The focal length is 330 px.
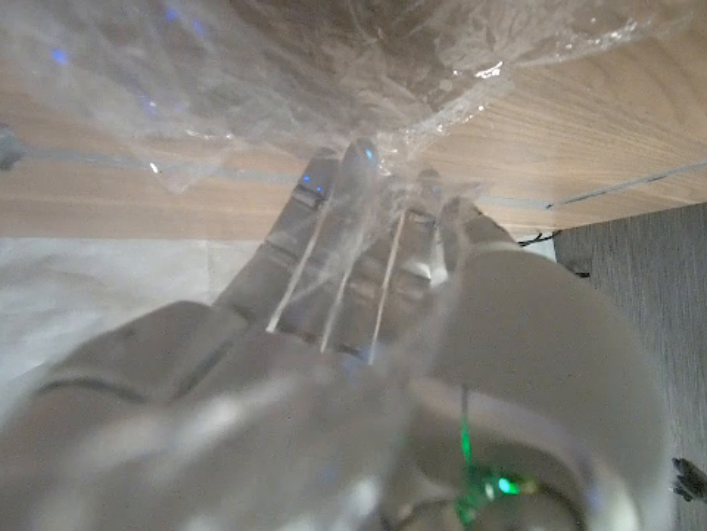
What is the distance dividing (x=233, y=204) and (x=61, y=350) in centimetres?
26.5

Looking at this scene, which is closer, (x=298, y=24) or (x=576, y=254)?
(x=298, y=24)

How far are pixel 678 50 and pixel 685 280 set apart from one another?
170.6cm

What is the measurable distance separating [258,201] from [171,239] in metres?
0.22

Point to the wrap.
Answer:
(289, 74)

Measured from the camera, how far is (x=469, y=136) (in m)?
0.19

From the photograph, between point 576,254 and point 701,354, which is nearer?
point 701,354

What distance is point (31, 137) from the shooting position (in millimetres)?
166

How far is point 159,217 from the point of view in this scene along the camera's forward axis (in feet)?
1.08

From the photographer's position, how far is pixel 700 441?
126.9 cm

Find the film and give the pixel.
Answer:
(261, 89)

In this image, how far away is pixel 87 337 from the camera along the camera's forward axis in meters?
0.38

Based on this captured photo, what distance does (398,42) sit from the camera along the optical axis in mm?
110

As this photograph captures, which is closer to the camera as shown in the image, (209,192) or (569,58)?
(569,58)

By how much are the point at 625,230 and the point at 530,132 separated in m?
1.74

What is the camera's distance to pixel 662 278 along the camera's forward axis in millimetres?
1353

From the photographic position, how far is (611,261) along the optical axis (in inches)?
60.04

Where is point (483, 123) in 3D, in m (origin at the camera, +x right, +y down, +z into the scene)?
(0.068, -0.068, 0.170)

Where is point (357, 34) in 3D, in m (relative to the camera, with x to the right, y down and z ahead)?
(0.001, -0.067, 0.106)
